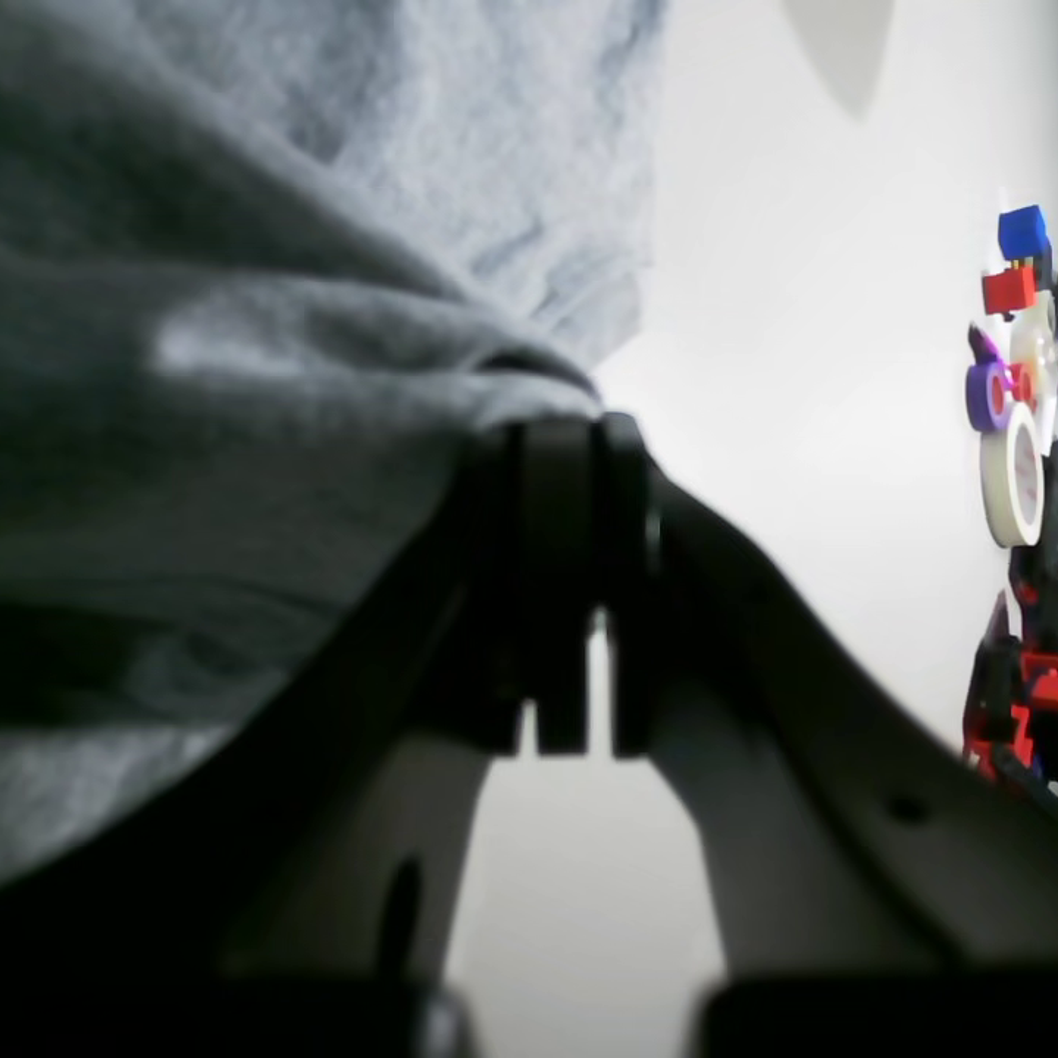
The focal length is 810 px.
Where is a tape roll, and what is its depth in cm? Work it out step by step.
Position in the image: (1007, 450)
Edge pixels: (1012, 406), (1012, 545)
Apparent span = 545 - 406 = 139 px
True span: about 11.5 cm
Depth = focal length * true span / apparent span = 810 * 11.5 / 139 = 67.0 cm
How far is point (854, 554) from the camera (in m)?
0.44
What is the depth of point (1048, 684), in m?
0.61
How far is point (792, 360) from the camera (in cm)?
39.3
